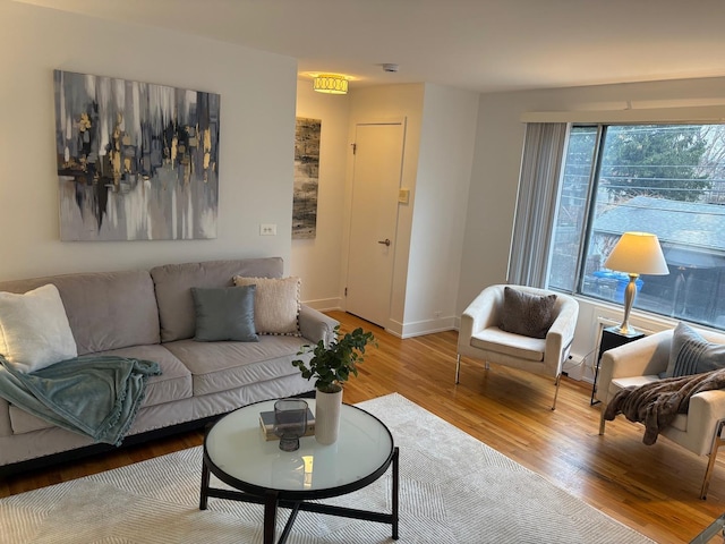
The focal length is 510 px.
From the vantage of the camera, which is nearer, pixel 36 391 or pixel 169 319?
pixel 36 391

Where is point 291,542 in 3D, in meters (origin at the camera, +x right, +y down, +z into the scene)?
(-0.32, 1.20, 2.27)

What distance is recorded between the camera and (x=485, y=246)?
204 inches

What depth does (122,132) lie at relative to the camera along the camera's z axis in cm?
334

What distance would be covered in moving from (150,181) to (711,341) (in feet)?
12.9

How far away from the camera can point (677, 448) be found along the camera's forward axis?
337 cm

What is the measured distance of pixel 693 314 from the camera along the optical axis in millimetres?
3824

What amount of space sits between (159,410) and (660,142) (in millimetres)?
4025

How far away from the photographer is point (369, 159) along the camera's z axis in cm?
541

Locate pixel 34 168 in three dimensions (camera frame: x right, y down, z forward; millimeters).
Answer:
(-2000, -632, 3104)

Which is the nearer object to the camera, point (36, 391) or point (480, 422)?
point (36, 391)

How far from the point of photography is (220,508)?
8.05 feet

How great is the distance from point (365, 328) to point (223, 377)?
256 cm

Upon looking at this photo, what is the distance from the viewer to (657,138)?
155 inches

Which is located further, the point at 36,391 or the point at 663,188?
the point at 663,188

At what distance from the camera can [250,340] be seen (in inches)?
133

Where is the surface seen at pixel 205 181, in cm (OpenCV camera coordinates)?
(-115, -66, 373)

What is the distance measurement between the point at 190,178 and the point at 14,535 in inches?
92.3

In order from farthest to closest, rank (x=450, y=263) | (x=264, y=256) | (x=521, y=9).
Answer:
(x=450, y=263), (x=264, y=256), (x=521, y=9)

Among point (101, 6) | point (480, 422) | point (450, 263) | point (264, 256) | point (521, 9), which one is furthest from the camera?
point (450, 263)

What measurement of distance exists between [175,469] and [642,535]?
241 cm

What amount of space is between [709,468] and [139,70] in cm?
419

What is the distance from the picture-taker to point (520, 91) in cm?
473
